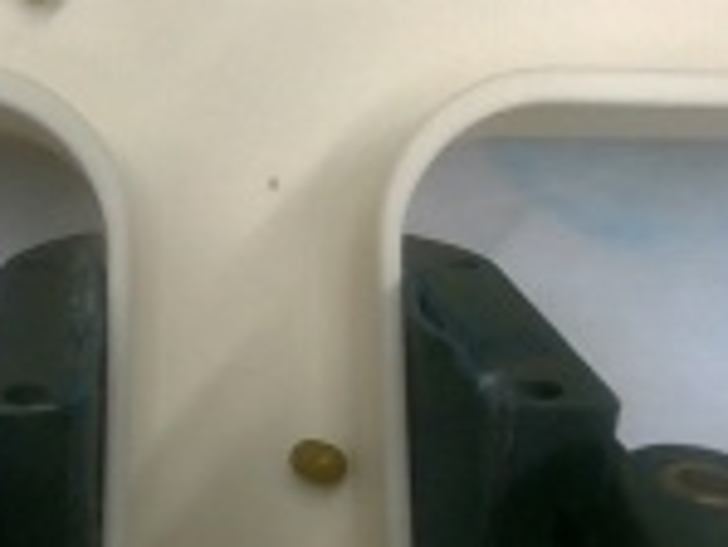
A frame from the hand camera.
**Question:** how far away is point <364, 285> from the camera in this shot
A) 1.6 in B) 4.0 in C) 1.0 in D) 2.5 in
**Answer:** B

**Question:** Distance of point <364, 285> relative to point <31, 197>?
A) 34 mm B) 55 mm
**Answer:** A

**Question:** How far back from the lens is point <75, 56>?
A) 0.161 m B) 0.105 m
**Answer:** B

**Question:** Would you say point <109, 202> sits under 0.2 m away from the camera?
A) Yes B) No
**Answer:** A

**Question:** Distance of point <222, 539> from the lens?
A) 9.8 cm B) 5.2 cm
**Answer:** A

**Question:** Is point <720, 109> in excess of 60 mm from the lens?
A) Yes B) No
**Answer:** A

